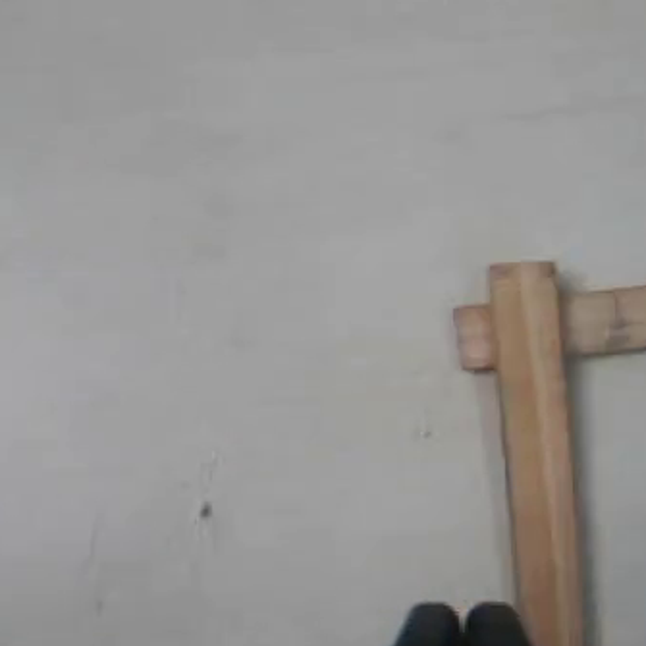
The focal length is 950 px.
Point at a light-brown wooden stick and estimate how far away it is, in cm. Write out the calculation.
Position in the image: (525, 313)
Endpoints: (507, 467), (571, 461)
Span in pixels = √((571 - 507)² + (467 - 461)²) = 64 px
Real span ≈ 1.7 cm
Depth = focal length · real span / span in pixels = 950 · 1.7 / 64 = 25.2 cm
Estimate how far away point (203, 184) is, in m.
0.254
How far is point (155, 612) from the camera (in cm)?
24.6
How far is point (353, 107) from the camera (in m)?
0.260
